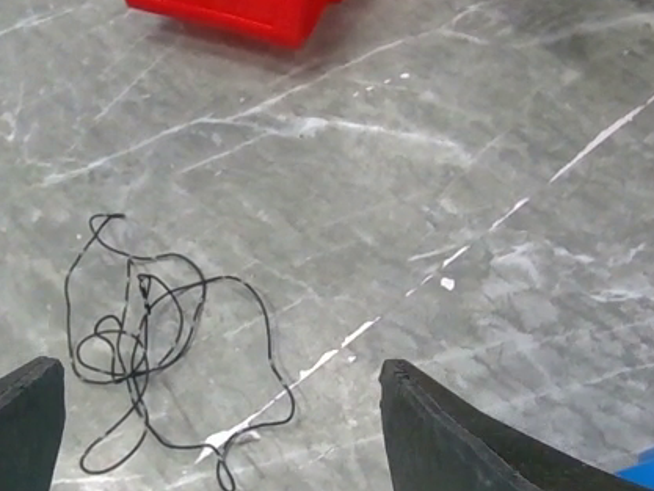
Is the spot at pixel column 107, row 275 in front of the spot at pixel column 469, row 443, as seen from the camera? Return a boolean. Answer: False
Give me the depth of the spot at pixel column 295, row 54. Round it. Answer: ~42 cm
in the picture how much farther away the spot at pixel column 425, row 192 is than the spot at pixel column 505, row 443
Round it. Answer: ~28 cm
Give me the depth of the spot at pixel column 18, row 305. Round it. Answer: ~37 cm
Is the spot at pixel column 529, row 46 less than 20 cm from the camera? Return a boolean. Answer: False
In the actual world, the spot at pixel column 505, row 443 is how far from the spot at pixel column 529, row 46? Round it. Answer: ~34 cm
